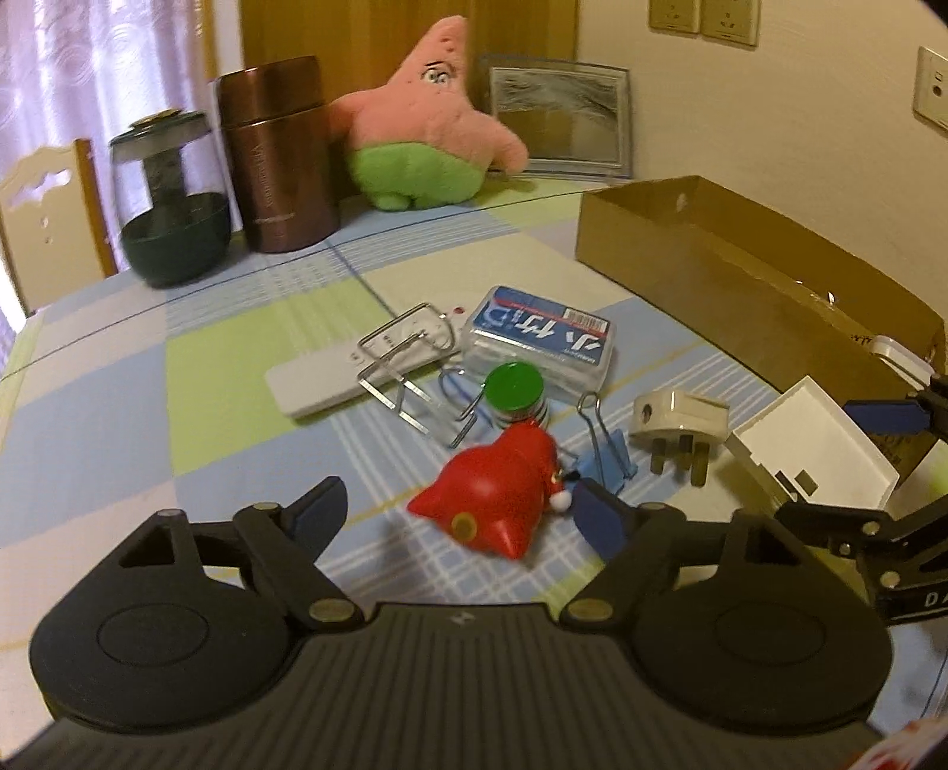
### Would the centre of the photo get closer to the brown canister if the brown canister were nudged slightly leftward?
no

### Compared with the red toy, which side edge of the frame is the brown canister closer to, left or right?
left

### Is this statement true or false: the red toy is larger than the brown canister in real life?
false

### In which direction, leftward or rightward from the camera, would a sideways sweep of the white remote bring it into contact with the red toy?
rightward

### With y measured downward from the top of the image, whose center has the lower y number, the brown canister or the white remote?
the brown canister

